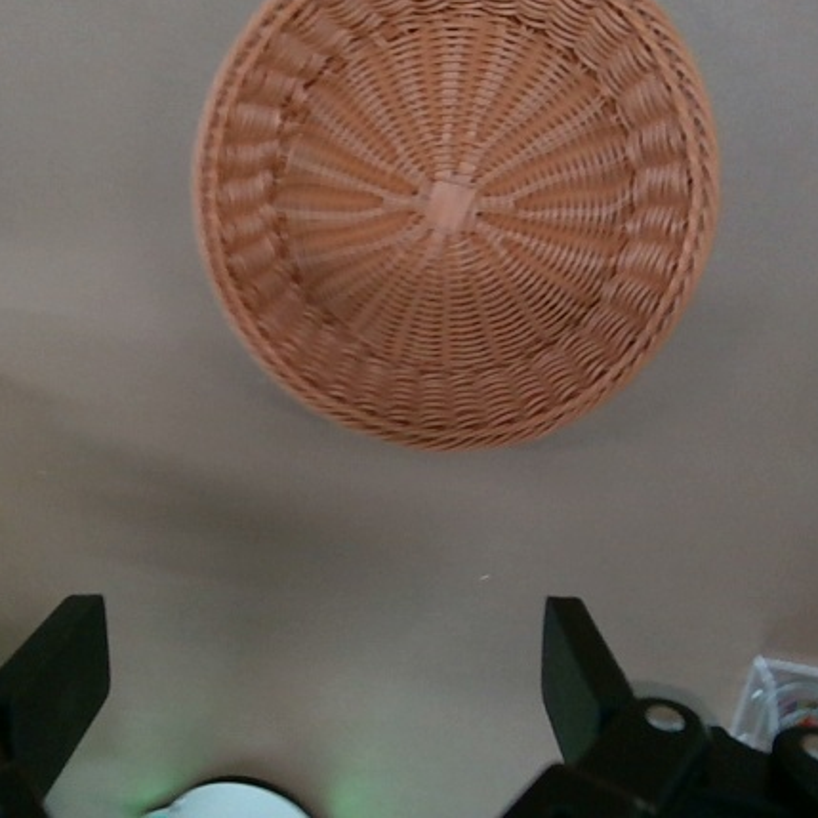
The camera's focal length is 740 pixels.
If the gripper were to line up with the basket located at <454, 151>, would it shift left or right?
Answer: right
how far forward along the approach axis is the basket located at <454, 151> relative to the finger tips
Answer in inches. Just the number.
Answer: 12.3
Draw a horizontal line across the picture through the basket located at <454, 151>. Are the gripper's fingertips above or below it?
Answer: below
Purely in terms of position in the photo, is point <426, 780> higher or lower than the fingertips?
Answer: lower
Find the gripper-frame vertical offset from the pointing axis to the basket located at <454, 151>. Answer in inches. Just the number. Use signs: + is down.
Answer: -5.3
